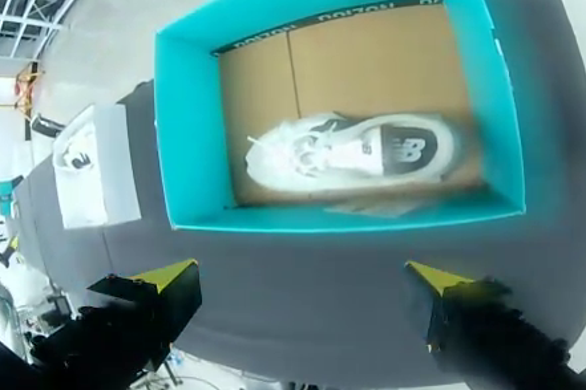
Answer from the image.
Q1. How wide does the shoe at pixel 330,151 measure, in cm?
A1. 7.7 cm.

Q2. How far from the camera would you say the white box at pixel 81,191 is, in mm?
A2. 725 mm.

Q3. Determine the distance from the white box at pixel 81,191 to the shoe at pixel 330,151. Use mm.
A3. 886 mm.

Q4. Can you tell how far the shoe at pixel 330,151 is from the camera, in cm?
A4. 32.1 cm.

